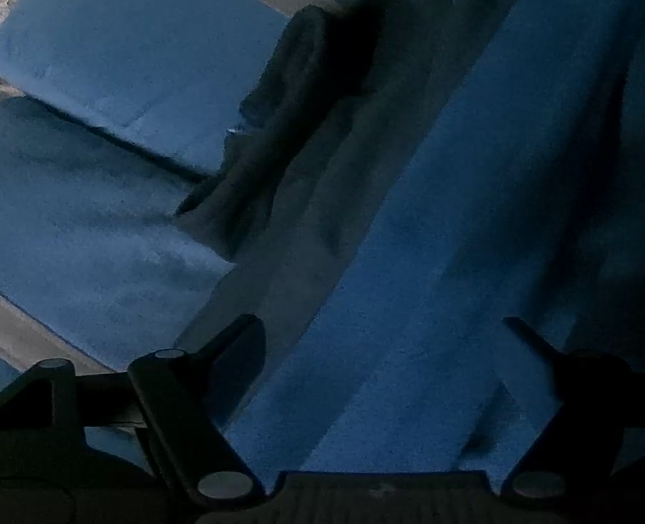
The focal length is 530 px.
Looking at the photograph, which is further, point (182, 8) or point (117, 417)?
point (182, 8)

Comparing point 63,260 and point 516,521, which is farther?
point 63,260

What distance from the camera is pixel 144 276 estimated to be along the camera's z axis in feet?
1.356

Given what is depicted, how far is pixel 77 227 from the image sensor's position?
15.89 inches

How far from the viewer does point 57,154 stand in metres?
0.417

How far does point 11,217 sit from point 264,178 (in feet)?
0.740

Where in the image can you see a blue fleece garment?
(525, 174)

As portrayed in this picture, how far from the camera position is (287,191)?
0.327 meters

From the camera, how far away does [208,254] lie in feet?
1.402

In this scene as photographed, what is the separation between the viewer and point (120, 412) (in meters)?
0.095

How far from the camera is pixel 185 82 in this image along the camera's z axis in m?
0.439

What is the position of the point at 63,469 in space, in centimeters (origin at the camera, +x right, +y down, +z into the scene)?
(-3.7, 3.0, 6.4)

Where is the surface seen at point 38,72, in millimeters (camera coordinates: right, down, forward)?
(-275, -170, 429)

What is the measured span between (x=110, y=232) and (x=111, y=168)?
58 millimetres

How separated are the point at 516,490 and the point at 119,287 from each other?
0.395 metres

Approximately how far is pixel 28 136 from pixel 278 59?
0.239 m

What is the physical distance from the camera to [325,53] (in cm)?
37.2
